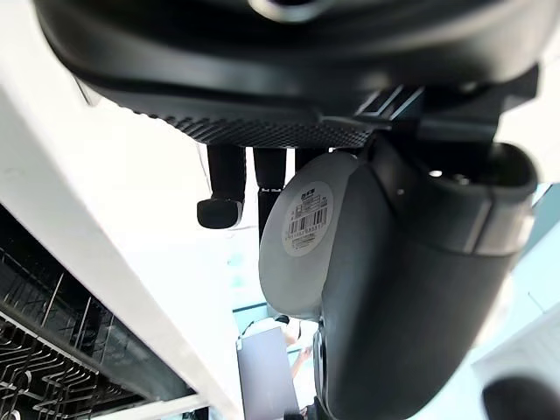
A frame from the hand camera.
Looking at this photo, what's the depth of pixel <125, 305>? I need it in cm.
22.5
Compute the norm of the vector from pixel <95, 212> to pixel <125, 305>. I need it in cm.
9.7
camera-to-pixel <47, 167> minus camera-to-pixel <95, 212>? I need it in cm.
-3.5
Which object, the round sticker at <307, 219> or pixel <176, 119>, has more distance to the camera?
round sticker at <307, 219>
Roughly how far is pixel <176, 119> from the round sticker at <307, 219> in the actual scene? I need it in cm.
5.1
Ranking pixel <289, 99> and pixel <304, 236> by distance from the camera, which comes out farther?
pixel <304, 236>
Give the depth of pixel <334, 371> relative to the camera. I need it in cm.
6.6
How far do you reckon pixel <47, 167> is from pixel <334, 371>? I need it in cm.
16.8
